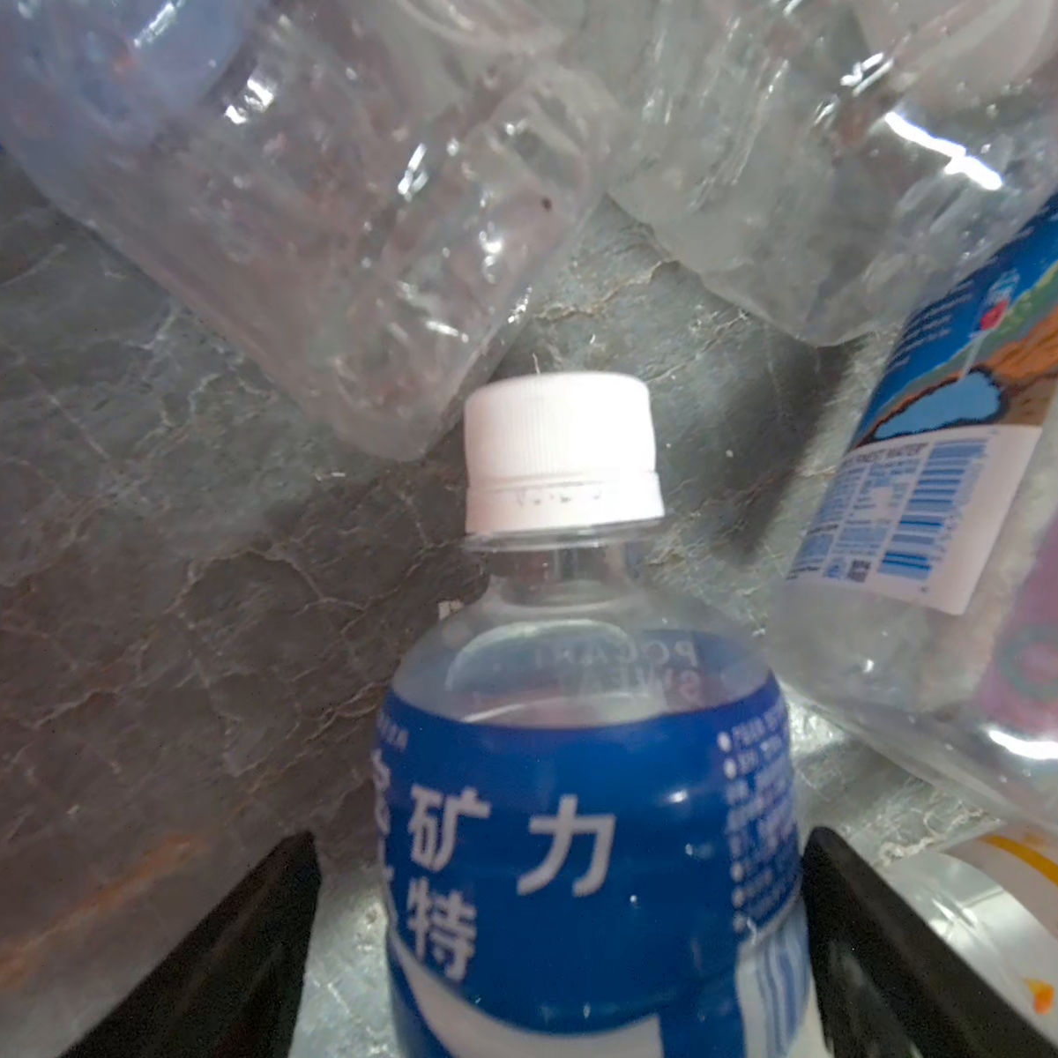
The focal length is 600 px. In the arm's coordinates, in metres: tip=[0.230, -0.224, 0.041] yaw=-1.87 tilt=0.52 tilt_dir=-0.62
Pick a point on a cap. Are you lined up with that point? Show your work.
Cap: pixel (560, 446)
Where the gripper would land: (552, 869)
Gap right in the image ≈ -0.001 m
Gap up in the image ≈ 0.060 m
Image right, in the arm's axes = (cos(yaw), sin(yaw)) = (cos(-1.87), sin(-1.87)) = (-0.295, -0.956)
Image up, in the arm's axes = (-sin(yaw), cos(yaw)) = (0.956, -0.295)
Move = gap right × image right + gap up × image up = -0.001 × (-0.295, -0.956) + 0.060 × (0.956, -0.295) = (0.058, -0.017) m
New position = tip + move = (0.230, -0.224) + (0.058, -0.017) = (0.288, -0.241) m
Distance to move = √(0.058² + (-0.017)²) = 0.060 m
Lined up (within 0.02 m)? 0.060 ≥ 0.02, so no
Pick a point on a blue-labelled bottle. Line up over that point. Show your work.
Blue-labelled bottle: pixel (584, 755)
Where the gripper would land: (552, 869)
Gap right in the image ≈ -0.001 m
Gap up in the image ≈ 0.026 m
Image right, in the arm's axes = (cos(yaw), sin(yaw)) = (cos(-1.87), sin(-1.87)) = (-0.295, -0.956)
Image up, in the arm's axes = (-sin(yaw), cos(yaw)) = (0.956, -0.295)
Move = gap right × image right + gap up × image up = -0.001 × (-0.295, -0.956) + 0.026 × (0.956, -0.295) = (0.025, -0.007) m
New position = tip + move = (0.230, -0.224) + (0.025, -0.007) = (0.255, -0.231) m
Distance to move = √(0.025² + (-0.007)²) = 0.026 m
Lined up before moving (within 0.02 m)? 0.026 ≥ 0.02, so no
